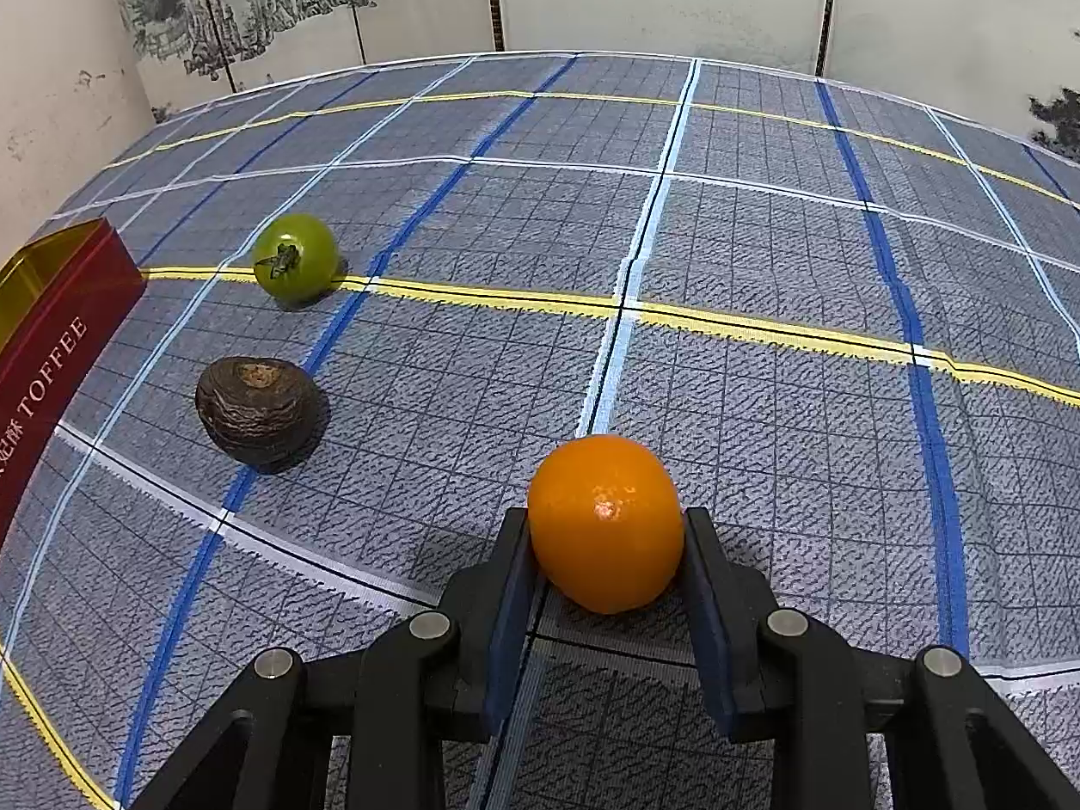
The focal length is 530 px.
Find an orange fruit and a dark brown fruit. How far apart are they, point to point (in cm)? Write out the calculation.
Orange fruit: at (605, 520), depth ≈ 10.0 cm
Dark brown fruit: at (261, 408), depth ≈ 12.8 cm
Difference in the image plane ≈ 9.9 cm
Depth difference = 12.8 − 10.0 = 2.8 cm
Total distance = √(difference in the image plane² + depth difference²) = √(9.9² + 2.8²) = 10.3 cm
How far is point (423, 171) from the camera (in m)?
0.260
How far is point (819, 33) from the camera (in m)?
0.579
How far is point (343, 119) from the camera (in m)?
0.338
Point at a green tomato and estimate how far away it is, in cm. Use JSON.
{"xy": [295, 256], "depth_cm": 17.3}
